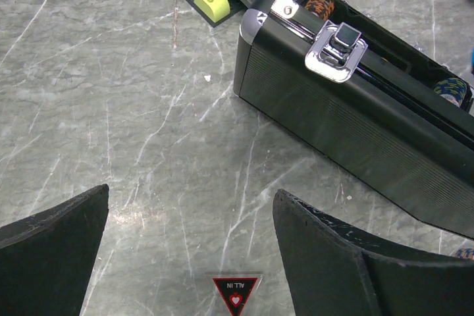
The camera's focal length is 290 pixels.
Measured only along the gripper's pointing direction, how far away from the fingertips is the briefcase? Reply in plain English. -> The forward distance from the fingertips along the approach axis to the briefcase is 2.0 inches.
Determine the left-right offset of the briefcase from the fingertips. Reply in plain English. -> In the left-right direction, the briefcase is displaced from the claw by 5.0 inches to the right.
